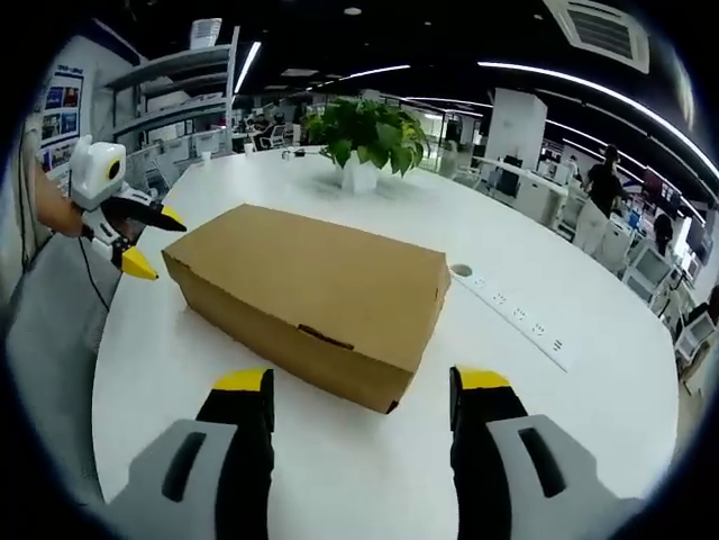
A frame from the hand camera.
How much extra depth does the socket strip at (518, 315) have over the shoe box at (314, 295)? About 12.1 cm.
Between the plant at (365, 141) and the surface at (164, 241), which is further from where the shot was taken? The plant at (365, 141).
Q: distance between the socket strip at (518, 315) and the shoe box at (314, 295)? About 30.4 cm.
farther from camera: the surface at (507, 107) or the surface at (442, 349)? The surface at (507, 107).
So how far away from us is the surface at (165, 278) in this picture? About 30.1 cm.
Which is farther from the spot the photo was taken from, the surface at (472, 286) or the surface at (278, 357)? The surface at (472, 286).
depth of the surface at (544, 345) About 24.5 cm.
Distance between the plant at (365, 141) and the surface at (165, 278) please About 55.7 cm.
